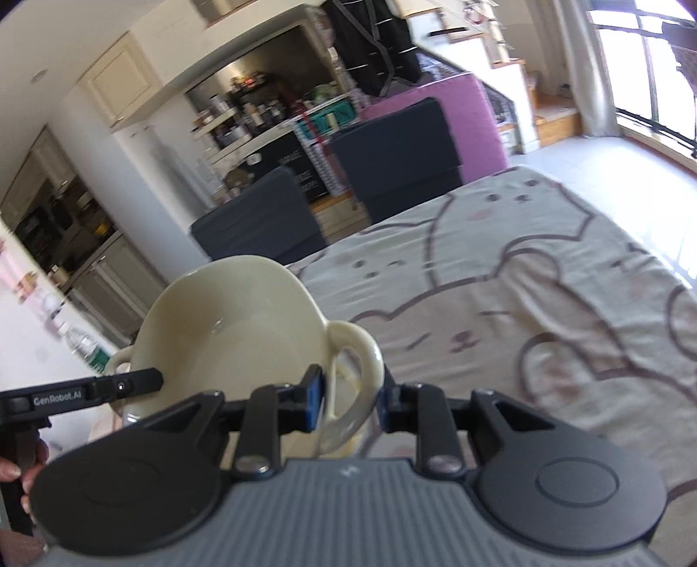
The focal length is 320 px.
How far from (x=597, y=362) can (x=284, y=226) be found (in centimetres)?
95.1

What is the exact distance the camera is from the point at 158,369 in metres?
0.195

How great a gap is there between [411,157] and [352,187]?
0.227 m

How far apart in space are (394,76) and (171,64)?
4.413ft

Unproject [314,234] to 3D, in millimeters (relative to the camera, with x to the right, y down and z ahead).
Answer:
(-115, -208, 1076)

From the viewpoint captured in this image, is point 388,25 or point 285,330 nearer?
point 285,330

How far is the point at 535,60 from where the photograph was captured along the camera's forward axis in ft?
6.179

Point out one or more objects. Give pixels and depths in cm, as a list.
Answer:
- plastic bottle (85, 347): 58.0 cm
- cartoon-print cloth (523, 305): 37.0 cm

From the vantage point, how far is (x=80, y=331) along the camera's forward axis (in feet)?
1.931

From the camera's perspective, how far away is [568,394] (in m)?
0.269

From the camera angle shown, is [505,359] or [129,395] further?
[505,359]

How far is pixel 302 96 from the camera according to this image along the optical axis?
1.862 m

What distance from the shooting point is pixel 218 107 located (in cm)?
172.5

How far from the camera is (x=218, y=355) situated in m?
0.202

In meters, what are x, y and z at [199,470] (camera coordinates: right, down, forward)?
(-0.029, 0.033, 0.051)

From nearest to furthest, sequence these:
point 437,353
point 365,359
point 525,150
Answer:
point 365,359
point 437,353
point 525,150

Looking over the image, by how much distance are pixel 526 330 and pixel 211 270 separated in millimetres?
341

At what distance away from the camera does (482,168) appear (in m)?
1.806
